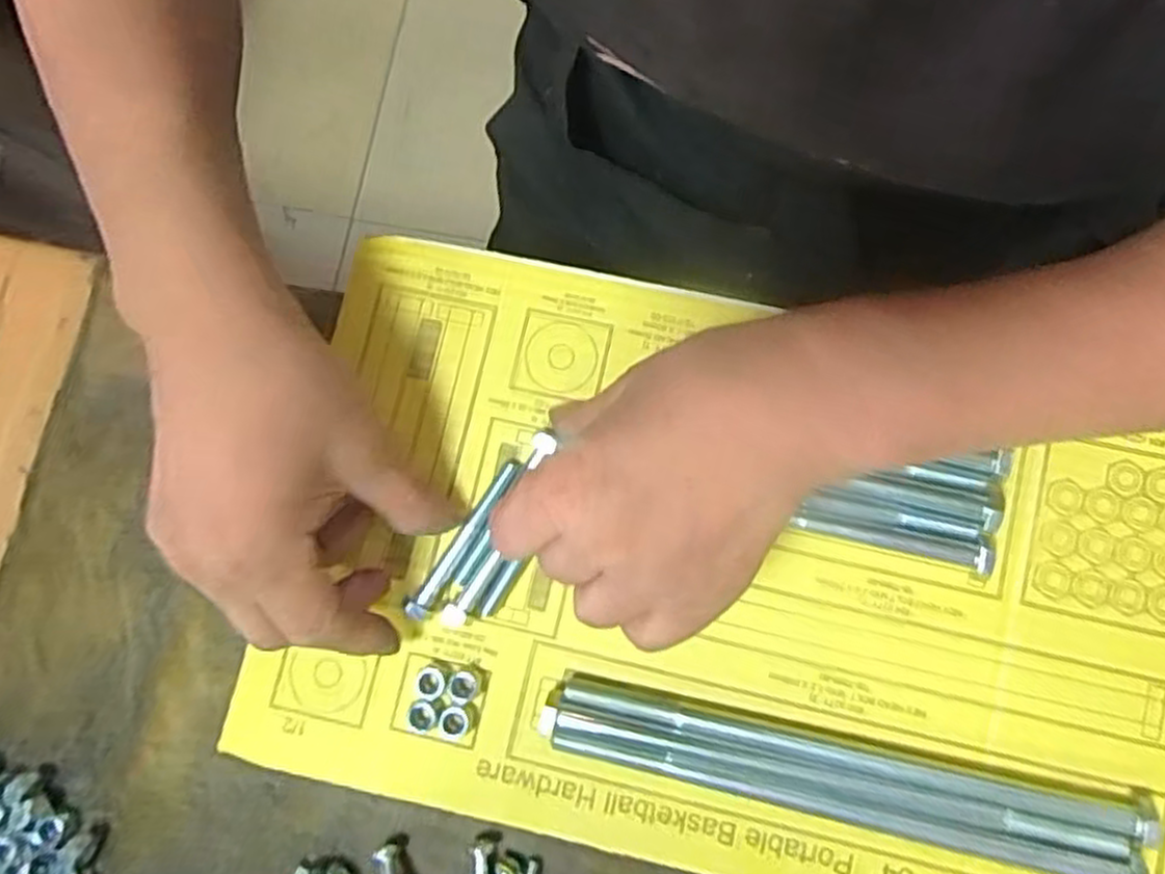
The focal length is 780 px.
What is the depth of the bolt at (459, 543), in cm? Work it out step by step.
Edges: (522, 463), (410, 619)
Actual span ≈ 7.6 cm
Span in pixels = sqrt((522 - 410)^2 + (619 - 463)^2) = 192 px
Distance from the camera = focal length * actual span / span in pixels = 780 * 7.6 / 192 = 30.9 cm
